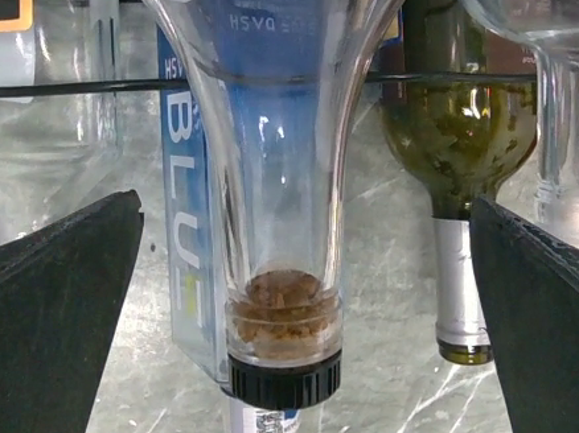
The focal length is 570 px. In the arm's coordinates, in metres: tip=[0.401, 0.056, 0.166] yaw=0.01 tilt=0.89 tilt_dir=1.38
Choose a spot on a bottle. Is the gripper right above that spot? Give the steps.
Bottle: pixel (17, 16)
Where the gripper would land: (303, 208)
Gap right in the image: about -0.086 m
Gap up in the image: about 0.058 m
Image right, in the arm's axes = (cos(yaw), sin(yaw)) = (cos(0.01), sin(0.01)) = (1.000, 0.010)
Image up, in the arm's axes = (-sin(yaw), cos(yaw)) = (-0.010, 1.000)
Move = gap right * image right + gap up * image up = -0.086 * (1.000, 0.010) + 0.058 * (-0.010, 1.000) = (-0.087, 0.057) m
New position = tip + move = (0.401, 0.056) + (-0.087, 0.057) = (0.314, 0.113) m
Length of the move = sqrt((-0.087)^2 + 0.057^2) = 0.104 m
Lined up (within 0.02 m)? 0.104 >= 0.02, so no
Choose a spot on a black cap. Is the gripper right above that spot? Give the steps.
Black cap: pixel (271, 388)
Where the gripper would land: (303, 208)
Gap right in the image: about -0.010 m
Gap up in the image: about -0.040 m
Image right, in the arm's axes = (cos(yaw), sin(yaw)) = (cos(0.01), sin(0.01)) = (1.000, 0.010)
Image up, in the arm's axes = (-sin(yaw), cos(yaw)) = (-0.010, 1.000)
Move = gap right * image right + gap up * image up = -0.010 * (1.000, 0.010) + (-0.040) * (-0.010, 1.000) = (-0.010, -0.040) m
New position = tip + move = (0.401, 0.056) + (-0.010, -0.040) = (0.391, 0.016) m
Length of the move = sqrt((-0.010)^2 + (-0.040)^2) = 0.041 m
Lined up (within 0.02 m)? 0.041 >= 0.02, so no
